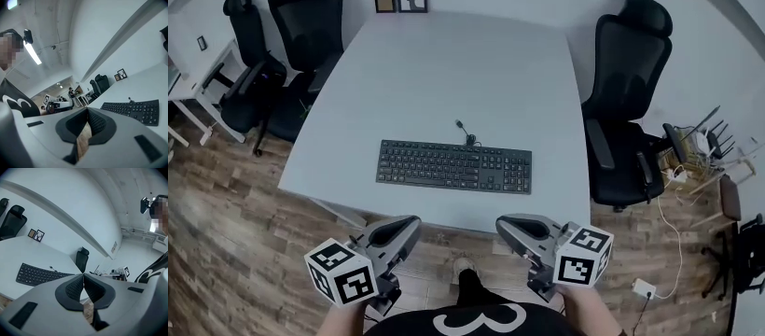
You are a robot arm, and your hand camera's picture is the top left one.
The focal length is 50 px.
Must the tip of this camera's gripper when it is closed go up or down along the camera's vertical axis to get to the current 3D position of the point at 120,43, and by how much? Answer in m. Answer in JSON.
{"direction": "up", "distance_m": 0.807}

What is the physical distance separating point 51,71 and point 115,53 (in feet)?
12.038

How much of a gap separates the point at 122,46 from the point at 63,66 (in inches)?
142.00

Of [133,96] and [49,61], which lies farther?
[49,61]

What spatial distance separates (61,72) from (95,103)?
3274mm

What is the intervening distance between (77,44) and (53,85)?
2679mm

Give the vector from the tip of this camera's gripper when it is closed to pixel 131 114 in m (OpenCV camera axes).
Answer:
(0.247, 0.115, 0.064)

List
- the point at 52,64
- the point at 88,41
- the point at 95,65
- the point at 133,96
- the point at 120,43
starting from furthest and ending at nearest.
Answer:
1. the point at 52,64
2. the point at 95,65
3. the point at 88,41
4. the point at 120,43
5. the point at 133,96

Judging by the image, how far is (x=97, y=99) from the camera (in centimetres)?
79.7

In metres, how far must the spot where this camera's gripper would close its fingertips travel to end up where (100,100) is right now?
0.641

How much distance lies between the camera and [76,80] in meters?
3.313

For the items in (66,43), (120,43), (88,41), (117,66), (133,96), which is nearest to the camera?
(133,96)

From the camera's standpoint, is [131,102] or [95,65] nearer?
[131,102]

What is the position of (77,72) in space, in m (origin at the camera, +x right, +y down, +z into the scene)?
(-0.427, -0.674, 2.931)

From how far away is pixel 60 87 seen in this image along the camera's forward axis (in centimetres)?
489.6

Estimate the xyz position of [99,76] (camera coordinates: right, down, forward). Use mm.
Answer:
(421, -207, 1268)

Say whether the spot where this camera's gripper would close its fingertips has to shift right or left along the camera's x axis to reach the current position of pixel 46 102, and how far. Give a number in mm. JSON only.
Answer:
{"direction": "left", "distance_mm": 220}

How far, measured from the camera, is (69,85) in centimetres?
516.1

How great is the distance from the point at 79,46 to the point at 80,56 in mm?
344

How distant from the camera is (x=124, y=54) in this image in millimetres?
663

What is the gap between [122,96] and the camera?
41.6cm

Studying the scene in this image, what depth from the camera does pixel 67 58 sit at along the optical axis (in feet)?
10.107

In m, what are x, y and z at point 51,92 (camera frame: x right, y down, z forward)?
(-3.198, 0.781, 4.503)

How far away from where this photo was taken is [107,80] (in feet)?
3.831

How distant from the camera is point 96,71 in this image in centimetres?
162.5

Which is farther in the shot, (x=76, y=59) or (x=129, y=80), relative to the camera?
(x=76, y=59)

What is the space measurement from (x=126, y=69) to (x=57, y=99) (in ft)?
3.853
